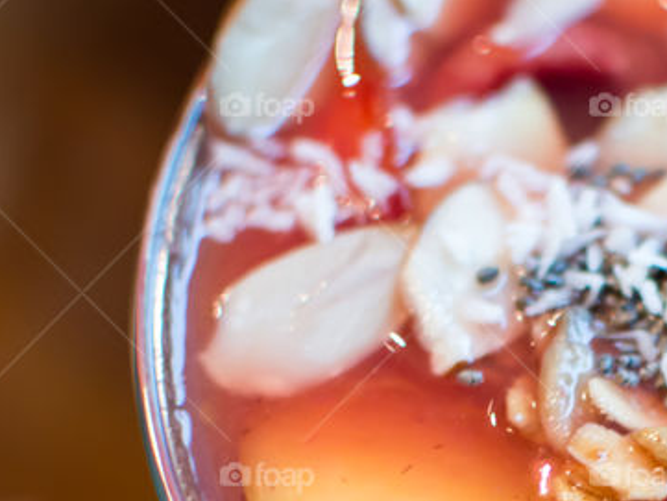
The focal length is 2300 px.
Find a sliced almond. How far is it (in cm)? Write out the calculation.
Location: (309, 313)
Endpoints: (209, 376), (412, 233)
Apparent size = √((412 − 209)² + (376 − 233)²) = 248 px
True size ≈ 2.2 cm
Depth = focal length × true size / apparent size = 2300 × 2.2 / 248 = 20.4 cm
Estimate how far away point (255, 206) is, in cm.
21.2
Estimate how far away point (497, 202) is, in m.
0.212
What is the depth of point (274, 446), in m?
0.199
